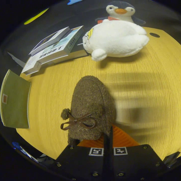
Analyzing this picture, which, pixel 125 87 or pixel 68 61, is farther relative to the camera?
pixel 68 61

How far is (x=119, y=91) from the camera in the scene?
0.193 metres

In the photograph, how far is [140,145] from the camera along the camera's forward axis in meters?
0.054

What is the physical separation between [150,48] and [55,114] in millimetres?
416

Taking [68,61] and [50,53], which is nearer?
[50,53]

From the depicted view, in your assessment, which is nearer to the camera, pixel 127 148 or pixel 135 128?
pixel 127 148

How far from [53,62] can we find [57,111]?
0.831ft

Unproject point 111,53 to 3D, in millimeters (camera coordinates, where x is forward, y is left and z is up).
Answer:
(180, -46, 107)

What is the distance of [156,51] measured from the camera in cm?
18.6

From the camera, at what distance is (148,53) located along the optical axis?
194mm

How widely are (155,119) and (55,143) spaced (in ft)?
1.060

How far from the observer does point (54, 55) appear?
0.251m

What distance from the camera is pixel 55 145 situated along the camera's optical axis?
0.212 m

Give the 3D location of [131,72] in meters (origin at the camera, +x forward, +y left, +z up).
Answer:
(0.196, -0.107, 0.057)

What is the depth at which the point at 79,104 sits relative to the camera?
13.3 cm

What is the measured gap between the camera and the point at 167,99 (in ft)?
0.442

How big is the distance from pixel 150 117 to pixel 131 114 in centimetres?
4.9
